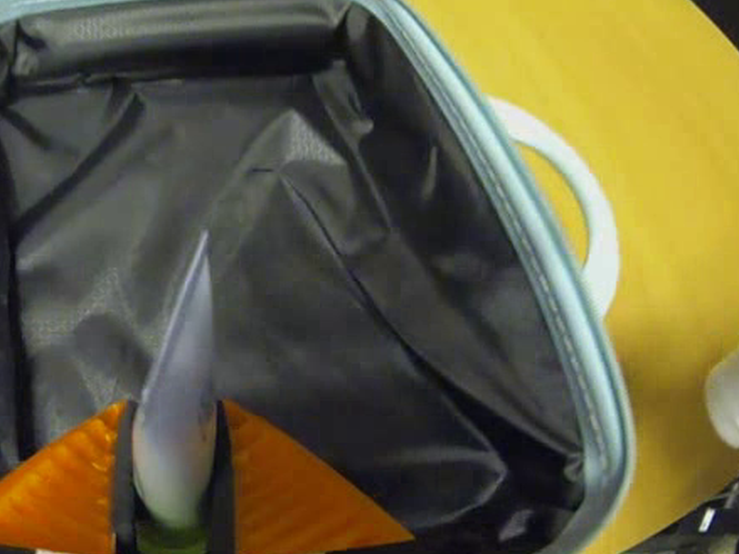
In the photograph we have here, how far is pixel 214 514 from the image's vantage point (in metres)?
0.092

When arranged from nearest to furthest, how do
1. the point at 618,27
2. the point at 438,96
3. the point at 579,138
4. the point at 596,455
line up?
1. the point at 596,455
2. the point at 438,96
3. the point at 579,138
4. the point at 618,27

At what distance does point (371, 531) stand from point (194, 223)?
6.82 inches

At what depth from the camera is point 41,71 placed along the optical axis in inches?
8.29

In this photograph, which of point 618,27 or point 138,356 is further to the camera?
point 618,27

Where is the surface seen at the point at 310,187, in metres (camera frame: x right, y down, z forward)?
(-0.027, -0.048, 0.251)

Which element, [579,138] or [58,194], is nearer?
[58,194]

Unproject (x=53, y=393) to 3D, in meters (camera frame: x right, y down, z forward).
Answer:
(-0.114, 0.054, 0.173)

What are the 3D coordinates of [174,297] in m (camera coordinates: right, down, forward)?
(-0.078, 0.010, 0.207)

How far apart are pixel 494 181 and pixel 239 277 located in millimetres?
115

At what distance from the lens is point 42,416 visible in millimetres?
168

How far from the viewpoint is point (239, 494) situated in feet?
0.334

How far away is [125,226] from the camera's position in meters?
0.211

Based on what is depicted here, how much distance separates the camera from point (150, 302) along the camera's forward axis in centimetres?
20.2

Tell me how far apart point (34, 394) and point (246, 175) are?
0.146 m

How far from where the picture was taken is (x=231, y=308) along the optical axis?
0.703 feet

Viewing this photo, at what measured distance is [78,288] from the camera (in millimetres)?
193

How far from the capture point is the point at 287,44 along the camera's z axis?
25.9 cm

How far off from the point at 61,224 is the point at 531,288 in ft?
0.642

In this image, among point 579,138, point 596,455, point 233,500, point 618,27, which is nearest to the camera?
point 233,500

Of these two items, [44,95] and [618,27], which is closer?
[44,95]

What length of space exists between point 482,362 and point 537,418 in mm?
36

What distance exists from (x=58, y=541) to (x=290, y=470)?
5.4 centimetres
